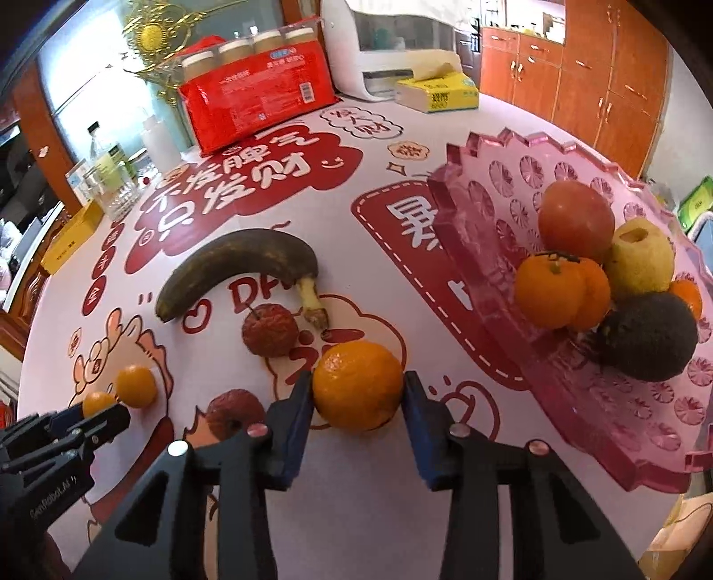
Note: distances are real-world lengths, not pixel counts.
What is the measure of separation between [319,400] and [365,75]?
53.7cm

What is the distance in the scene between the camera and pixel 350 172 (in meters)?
0.264

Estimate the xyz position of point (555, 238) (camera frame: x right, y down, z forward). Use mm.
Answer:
(129, -44, 140)

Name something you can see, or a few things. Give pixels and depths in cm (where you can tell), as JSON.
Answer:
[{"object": "pink fruit tray", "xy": [490, 285], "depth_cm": 8.9}, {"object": "dark overripe banana", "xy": [235, 267], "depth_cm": 18.4}, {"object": "red apple", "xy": [575, 220], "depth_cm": 12.5}, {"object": "mandarin", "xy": [550, 290], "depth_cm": 10.1}, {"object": "larger orange", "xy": [357, 386], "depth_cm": 9.9}, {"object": "avocado", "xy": [645, 336]}]

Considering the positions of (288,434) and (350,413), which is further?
(350,413)

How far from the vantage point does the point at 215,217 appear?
251 millimetres

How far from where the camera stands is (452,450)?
0.071 m

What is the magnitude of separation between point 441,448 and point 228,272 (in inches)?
7.16

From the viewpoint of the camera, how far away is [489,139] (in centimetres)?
15.8

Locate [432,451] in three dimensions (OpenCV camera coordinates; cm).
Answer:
(2.3, 4.3, 7.1)

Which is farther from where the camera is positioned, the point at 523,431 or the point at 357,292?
the point at 357,292

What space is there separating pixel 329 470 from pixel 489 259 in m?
0.139

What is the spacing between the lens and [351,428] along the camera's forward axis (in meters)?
0.105

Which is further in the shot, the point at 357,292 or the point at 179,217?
the point at 179,217

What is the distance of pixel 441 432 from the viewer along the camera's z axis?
7.8 centimetres

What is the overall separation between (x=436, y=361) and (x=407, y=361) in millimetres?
16

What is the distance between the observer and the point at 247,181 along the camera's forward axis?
11.26 inches

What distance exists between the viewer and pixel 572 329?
139 millimetres
